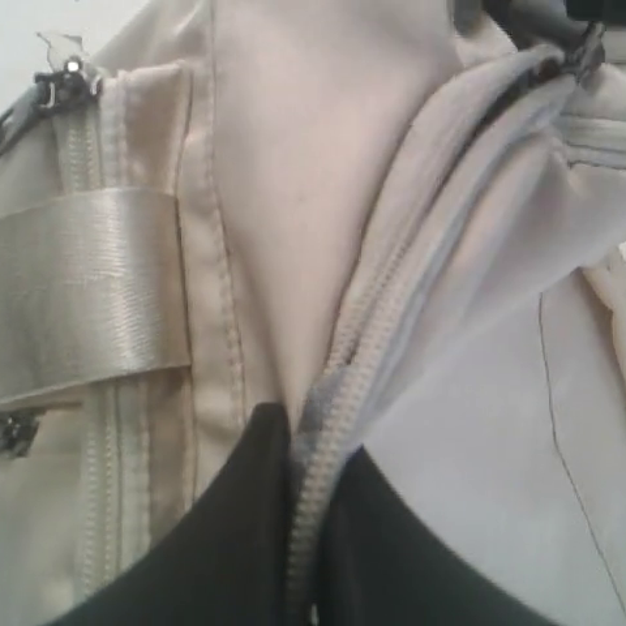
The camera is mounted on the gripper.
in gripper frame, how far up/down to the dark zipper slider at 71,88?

up 0.063 m

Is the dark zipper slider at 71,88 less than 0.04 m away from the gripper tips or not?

no

